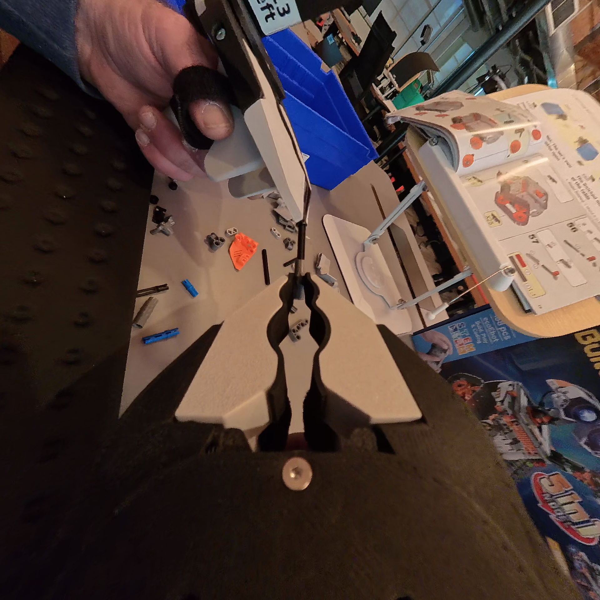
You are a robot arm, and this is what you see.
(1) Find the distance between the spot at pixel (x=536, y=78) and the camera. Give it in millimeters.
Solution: Around 4964 millimeters.
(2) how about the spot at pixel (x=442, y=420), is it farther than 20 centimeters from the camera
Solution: no
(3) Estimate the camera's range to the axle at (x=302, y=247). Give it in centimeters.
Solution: The axle at (x=302, y=247) sits about 15.1 centimeters away.
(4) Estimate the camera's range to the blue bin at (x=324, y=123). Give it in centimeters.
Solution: It's 33.0 centimeters away.
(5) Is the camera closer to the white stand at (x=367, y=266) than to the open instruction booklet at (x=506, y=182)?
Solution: no
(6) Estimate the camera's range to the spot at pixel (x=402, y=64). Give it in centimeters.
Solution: That's 245.1 centimeters.
